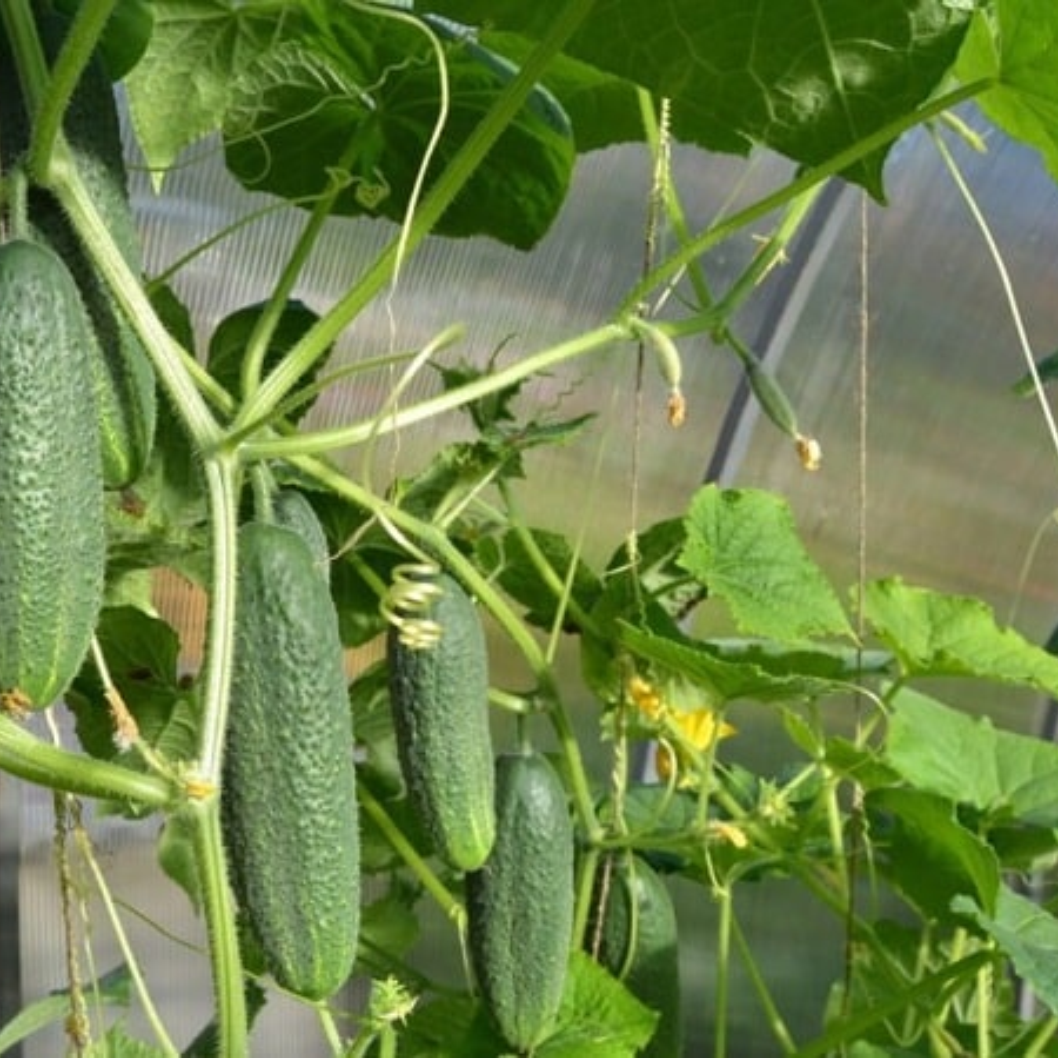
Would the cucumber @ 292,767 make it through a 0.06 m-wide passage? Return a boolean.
true
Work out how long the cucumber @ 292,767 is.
0.115 m
